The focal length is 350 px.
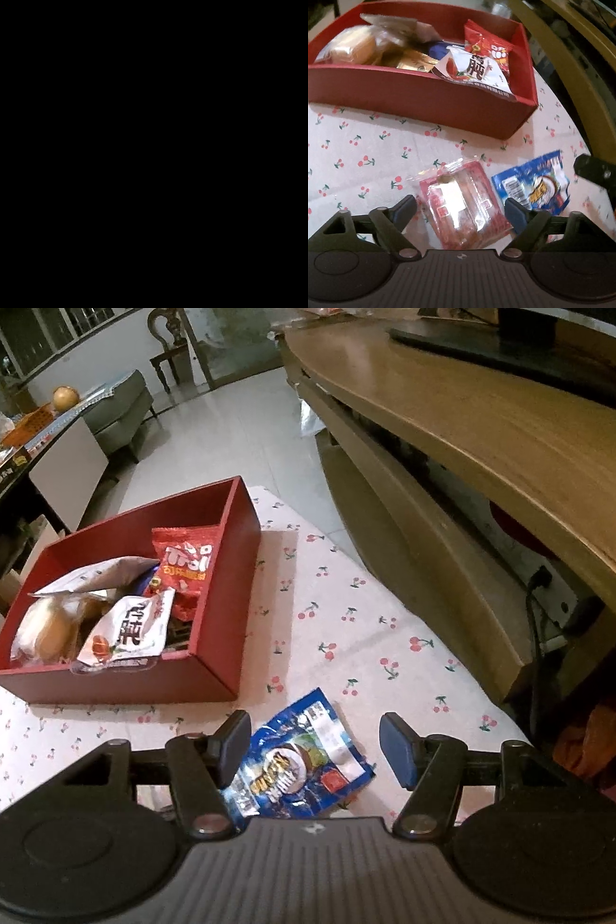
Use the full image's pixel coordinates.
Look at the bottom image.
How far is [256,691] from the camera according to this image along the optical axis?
24.5 centimetres

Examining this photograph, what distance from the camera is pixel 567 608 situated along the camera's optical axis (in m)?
0.182

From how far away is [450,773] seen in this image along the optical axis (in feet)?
0.233

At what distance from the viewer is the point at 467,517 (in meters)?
0.247

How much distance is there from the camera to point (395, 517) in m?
0.322

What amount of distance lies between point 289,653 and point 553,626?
188mm

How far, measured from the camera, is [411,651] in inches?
9.30

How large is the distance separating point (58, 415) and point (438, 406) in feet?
6.131

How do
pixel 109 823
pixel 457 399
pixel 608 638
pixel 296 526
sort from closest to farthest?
pixel 109 823, pixel 608 638, pixel 457 399, pixel 296 526

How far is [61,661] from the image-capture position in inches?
10.61

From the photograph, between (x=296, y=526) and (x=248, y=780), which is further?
(x=296, y=526)

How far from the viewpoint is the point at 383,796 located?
18.4 centimetres

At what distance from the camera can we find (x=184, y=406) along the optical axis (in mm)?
1890

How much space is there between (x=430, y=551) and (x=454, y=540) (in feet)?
0.110

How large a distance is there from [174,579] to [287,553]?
11.0 centimetres

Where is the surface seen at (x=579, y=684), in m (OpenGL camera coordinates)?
(0.180, -0.042, -0.181)

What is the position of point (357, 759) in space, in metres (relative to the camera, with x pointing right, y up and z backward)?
(0.030, -0.086, -0.198)

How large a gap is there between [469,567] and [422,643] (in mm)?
63

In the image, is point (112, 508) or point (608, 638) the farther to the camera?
point (112, 508)

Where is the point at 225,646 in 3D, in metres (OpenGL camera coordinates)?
(-0.055, -0.020, -0.232)

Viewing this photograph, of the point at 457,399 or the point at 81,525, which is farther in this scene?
the point at 81,525

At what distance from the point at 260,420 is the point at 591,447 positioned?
1.397 meters

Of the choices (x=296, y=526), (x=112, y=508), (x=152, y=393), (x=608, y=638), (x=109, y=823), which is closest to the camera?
(x=109, y=823)
